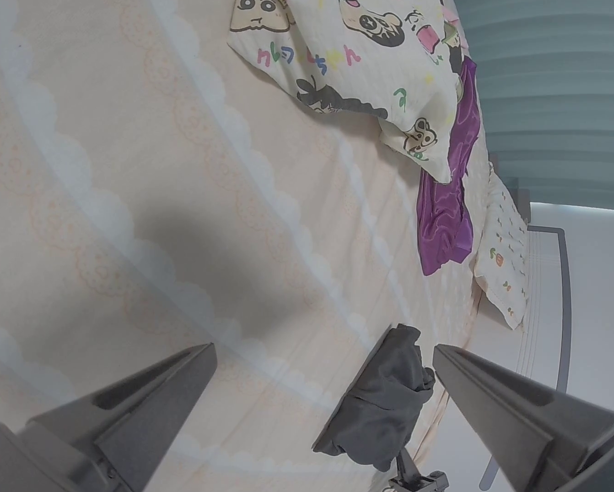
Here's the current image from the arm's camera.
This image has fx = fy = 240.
At what distance from the camera does pixel (471, 210) appear?
A. 161 cm
B. 40 cm
C. 101 cm
D. 64 cm
Answer: D
how far away is pixel (501, 154) from the camera in this shot
A. 56 cm
B. 118 cm
C. 27 cm
Answer: B
Where along the depth axis is pixel (536, 231), counting from the camera?
A. 50 cm
B. 97 cm
Answer: B
Estimate depth: pixel (271, 392).
A. 8 cm
B. 33 cm
C. 66 cm
D. 16 cm
Answer: D
